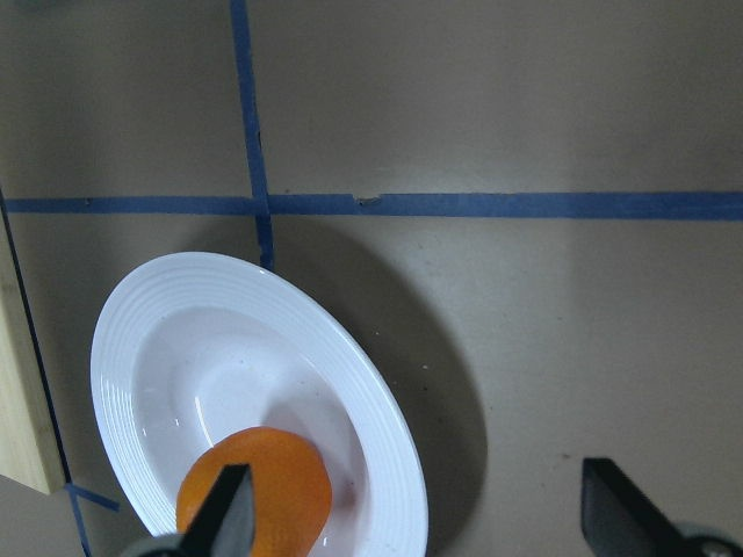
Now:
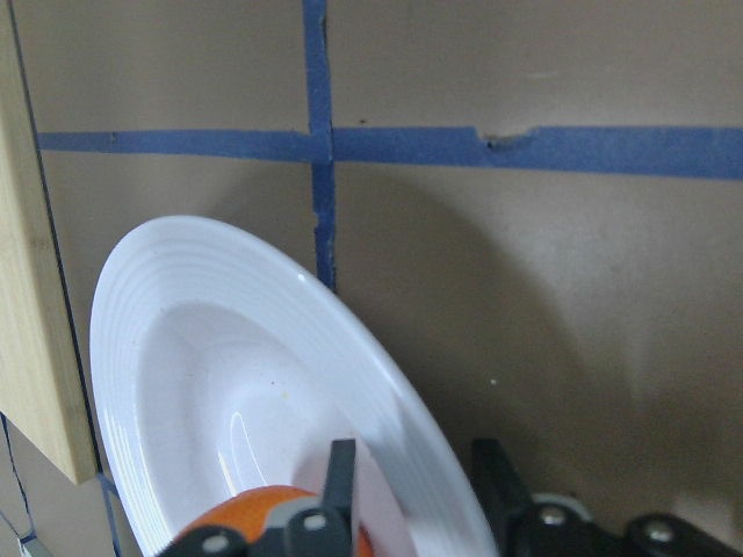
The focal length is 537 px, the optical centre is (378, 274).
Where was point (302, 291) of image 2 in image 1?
[266, 292]
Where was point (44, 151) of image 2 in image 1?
[11, 213]
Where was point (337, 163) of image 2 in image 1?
[272, 215]
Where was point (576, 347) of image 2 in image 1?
[416, 304]
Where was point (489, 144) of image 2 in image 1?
[360, 203]
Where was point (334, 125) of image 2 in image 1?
[269, 193]
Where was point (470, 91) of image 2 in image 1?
[347, 175]
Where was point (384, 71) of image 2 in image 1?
[298, 163]
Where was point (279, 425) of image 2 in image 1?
[244, 390]
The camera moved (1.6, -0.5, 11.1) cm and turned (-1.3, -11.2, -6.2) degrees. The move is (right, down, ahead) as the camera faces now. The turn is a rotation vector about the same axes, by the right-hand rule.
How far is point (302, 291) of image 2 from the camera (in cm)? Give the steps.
In image 1: (266, 292)
Lens distortion: small
Without the rotation = (266, 292) rotated by (1.3, 11.2, 6.2) degrees = (372, 273)
Shift in x = 372 - 302 = 70 px
Pixels from centre = 372 - 378 = -6 px
Depth = (focal length * move right - pixels from centre * move ahead) / shift = (537 * 1.6 - (-6) * 11.1) / 70 = (859.2 - (-66.6)) / 70 = 925.8 / 70 = 13.2 cm
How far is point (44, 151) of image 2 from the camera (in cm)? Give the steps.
In image 1: (11, 213)
Lens distortion: small
Without the rotation = (11, 213) rotated by (1.3, 11.2, 6.2) degrees = (155, 177)
Shift in x = 155 - 44 = 111 px
Pixels from centre = 155 - 378 = -223 px
Depth = (focal length * move right - pixels from centre * move ahead) / shift = (537 * 1.6 - (-223) * 11.1) / 111 = (859.2 - (-2475.3)) / 111 = 3334.5 / 111 = 30.0 cm
